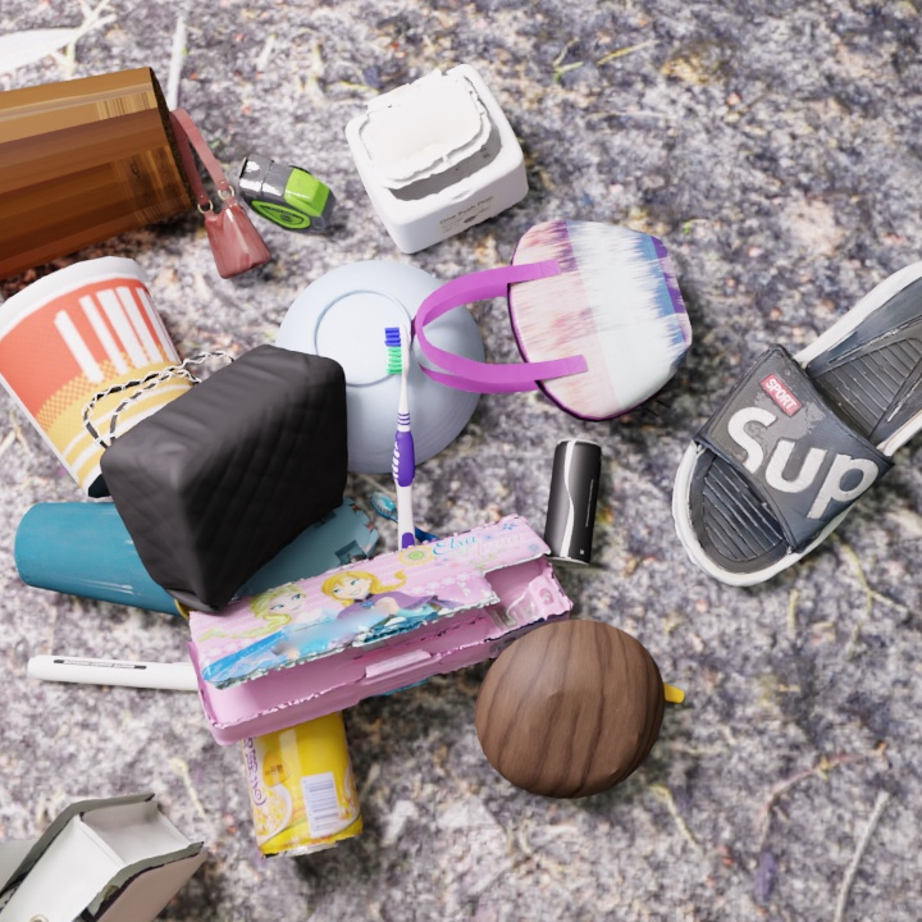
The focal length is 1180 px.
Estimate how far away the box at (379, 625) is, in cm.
71.2
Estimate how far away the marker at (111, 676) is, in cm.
79.4
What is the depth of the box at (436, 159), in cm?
80.5
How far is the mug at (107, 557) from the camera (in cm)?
78.6
